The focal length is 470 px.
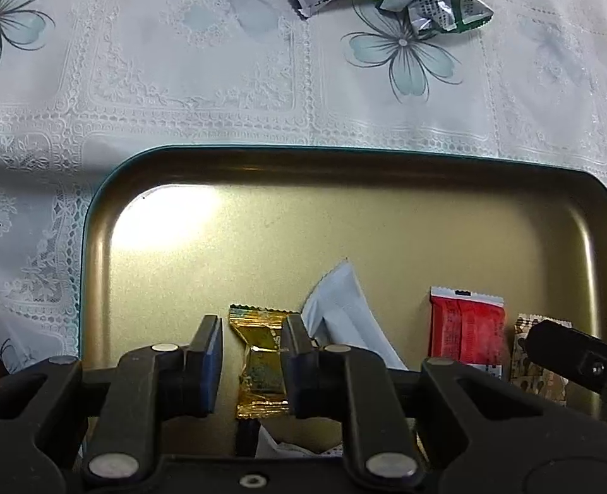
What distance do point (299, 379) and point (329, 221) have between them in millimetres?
137

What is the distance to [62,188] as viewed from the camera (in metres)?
0.235

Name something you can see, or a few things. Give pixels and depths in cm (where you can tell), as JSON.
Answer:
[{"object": "counter", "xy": [123, 57], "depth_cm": 22.9}, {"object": "gold-wrapped candy", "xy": [260, 362]}, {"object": "gold tray", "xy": [186, 190], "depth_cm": 22.2}]

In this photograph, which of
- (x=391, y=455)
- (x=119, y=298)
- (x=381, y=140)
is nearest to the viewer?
(x=391, y=455)

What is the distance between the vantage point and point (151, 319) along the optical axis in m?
0.210

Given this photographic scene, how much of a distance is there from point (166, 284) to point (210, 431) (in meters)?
0.073

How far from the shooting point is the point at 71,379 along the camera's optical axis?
0.086 meters

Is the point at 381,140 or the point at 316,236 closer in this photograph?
the point at 316,236

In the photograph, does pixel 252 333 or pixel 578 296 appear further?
pixel 578 296

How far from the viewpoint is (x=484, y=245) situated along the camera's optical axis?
0.857 feet

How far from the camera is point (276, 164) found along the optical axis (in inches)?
9.07

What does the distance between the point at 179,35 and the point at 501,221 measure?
216 millimetres

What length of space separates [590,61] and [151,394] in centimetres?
40.7

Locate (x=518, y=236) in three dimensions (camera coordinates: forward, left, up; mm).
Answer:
(268, -132, 5)

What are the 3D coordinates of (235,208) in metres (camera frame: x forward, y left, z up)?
(0.227, 0.033, 0.019)

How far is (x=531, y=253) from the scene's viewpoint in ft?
0.884

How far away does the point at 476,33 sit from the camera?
0.956 ft

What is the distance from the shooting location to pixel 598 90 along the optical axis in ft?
1.050
